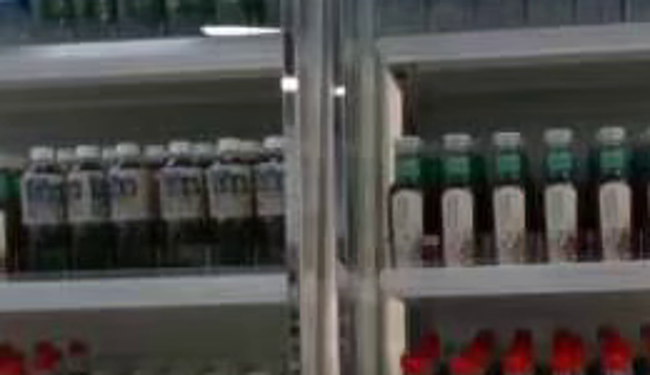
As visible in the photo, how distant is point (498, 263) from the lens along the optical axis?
3.852 ft

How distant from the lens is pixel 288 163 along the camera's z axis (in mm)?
1101

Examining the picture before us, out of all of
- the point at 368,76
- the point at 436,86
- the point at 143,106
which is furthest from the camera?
the point at 143,106

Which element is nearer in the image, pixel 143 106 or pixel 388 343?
pixel 388 343

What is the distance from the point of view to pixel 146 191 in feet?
4.374

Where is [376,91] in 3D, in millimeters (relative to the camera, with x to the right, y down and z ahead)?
(80, -139, 1244)

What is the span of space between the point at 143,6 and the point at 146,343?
60.2 cm

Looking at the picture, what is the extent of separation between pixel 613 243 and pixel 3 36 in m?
1.003

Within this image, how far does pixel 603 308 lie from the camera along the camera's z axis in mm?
1399

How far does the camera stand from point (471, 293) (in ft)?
3.774

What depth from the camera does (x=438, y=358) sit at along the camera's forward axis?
1188 mm

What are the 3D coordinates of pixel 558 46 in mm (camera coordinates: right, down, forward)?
(337, -205, 1180)

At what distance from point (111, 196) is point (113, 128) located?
0.350 meters

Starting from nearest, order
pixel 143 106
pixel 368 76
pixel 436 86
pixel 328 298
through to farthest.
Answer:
pixel 328 298
pixel 368 76
pixel 436 86
pixel 143 106

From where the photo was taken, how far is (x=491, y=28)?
4.152ft

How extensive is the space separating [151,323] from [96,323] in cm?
10.3

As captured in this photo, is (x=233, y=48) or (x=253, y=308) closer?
(x=233, y=48)

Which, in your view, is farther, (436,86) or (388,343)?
(436,86)

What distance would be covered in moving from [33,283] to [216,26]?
1.537 feet

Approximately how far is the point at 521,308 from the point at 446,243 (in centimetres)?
31.8

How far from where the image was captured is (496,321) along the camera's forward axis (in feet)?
4.740

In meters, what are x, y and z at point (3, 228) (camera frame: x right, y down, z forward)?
(-0.470, 0.068, 1.381)

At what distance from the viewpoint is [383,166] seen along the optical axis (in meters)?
1.248
